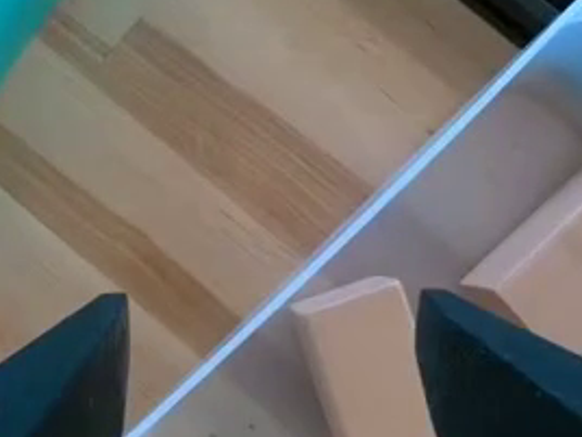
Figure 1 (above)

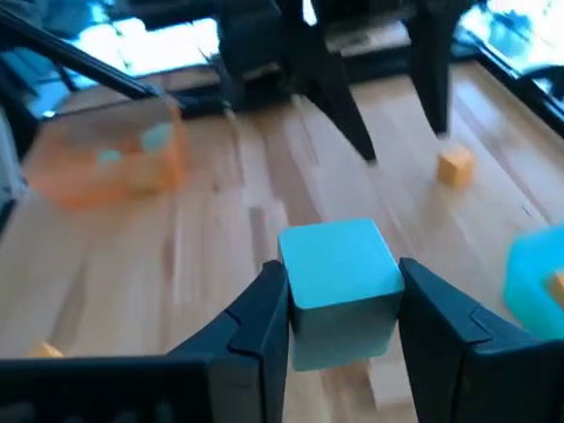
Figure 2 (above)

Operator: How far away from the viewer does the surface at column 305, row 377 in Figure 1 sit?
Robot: 22.8cm.
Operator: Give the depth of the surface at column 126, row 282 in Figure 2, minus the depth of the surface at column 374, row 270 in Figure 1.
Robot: 19.1cm.
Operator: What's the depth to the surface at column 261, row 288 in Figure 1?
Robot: 22.5cm.
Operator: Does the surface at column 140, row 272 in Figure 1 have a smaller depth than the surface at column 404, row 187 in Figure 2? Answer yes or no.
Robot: Yes.
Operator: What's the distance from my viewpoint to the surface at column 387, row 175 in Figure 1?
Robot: 22.9cm.
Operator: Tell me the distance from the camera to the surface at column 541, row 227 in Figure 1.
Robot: 21.1cm.
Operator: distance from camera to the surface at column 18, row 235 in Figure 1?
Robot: 21.7cm.
